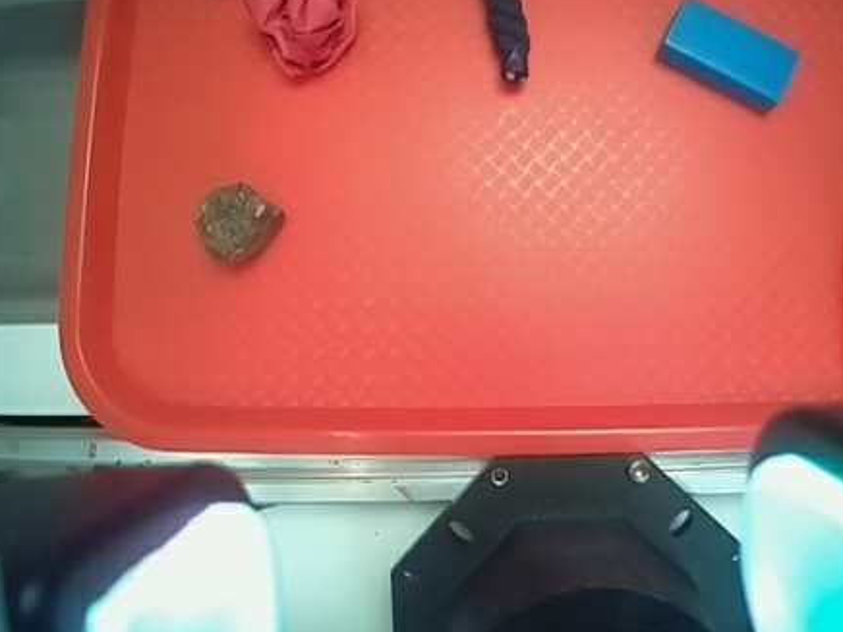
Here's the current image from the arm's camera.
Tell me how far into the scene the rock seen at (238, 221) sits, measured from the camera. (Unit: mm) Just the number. 271
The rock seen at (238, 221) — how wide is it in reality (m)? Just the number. 0.033
